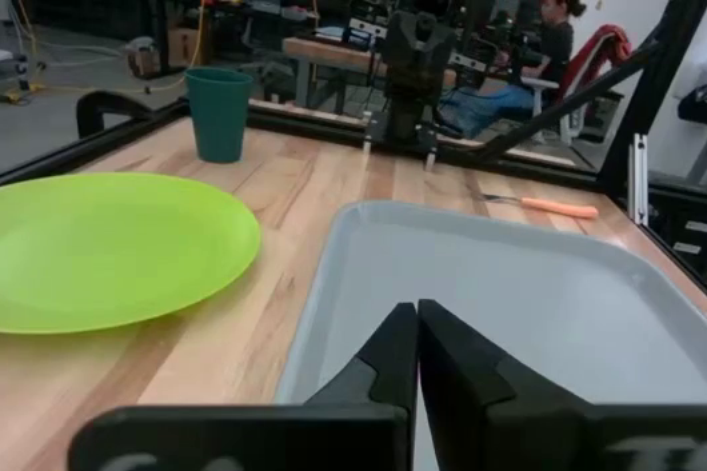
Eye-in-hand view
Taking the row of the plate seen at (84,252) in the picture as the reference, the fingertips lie below it.
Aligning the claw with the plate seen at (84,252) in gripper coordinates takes 250 mm left and 71 mm down.
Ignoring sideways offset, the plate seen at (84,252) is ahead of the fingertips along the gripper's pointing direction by 232 mm.
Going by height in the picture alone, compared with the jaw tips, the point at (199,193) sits higher.
